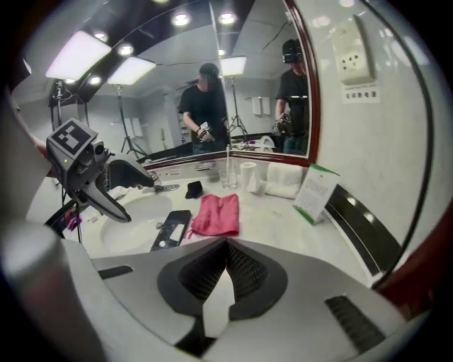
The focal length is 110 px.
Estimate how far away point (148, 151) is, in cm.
183.2
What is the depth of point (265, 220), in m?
0.288
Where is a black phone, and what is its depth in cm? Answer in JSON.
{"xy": [173, 228], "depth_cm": 28.1}
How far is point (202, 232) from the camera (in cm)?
26.5
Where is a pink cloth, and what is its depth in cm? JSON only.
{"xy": [216, 215], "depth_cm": 31.2}
